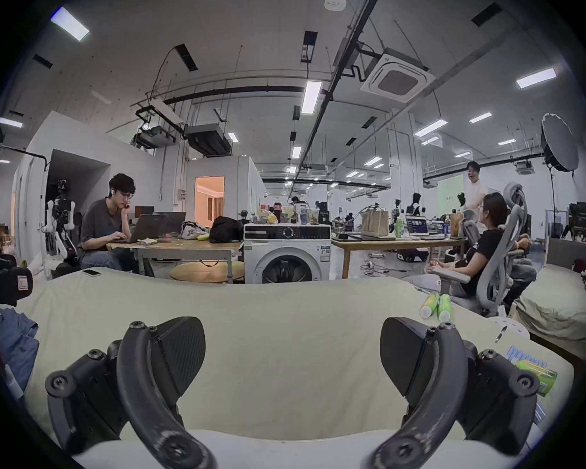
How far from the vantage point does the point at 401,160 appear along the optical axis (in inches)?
202.14

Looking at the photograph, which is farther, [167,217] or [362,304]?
[167,217]

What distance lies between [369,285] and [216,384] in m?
0.78

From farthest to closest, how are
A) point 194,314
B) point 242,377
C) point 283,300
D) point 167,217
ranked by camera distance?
point 167,217 → point 283,300 → point 194,314 → point 242,377

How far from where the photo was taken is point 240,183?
590.5 cm

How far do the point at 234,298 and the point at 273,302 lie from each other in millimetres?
164

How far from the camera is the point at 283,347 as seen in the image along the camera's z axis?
1.271 feet

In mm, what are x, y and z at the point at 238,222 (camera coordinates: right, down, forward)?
(-366, -81, 1177)

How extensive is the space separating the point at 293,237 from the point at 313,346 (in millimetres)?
848

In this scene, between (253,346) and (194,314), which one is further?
(194,314)

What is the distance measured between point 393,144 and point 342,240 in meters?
6.20

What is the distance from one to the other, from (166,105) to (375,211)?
458.0cm

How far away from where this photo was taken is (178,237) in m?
1.21

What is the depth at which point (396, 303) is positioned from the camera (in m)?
0.59

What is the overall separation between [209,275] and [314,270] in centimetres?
82.6

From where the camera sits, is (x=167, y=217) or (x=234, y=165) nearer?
(x=167, y=217)

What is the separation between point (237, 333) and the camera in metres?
0.44

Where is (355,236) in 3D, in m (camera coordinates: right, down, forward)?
(0.480, 0.015, 1.338)

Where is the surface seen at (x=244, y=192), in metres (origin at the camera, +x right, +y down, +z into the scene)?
(-1.672, -1.451, 5.948)

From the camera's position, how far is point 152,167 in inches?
177.35

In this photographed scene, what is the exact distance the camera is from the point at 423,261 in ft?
10.78

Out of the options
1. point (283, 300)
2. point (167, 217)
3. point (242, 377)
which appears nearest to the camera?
point (242, 377)

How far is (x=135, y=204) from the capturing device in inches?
156.09
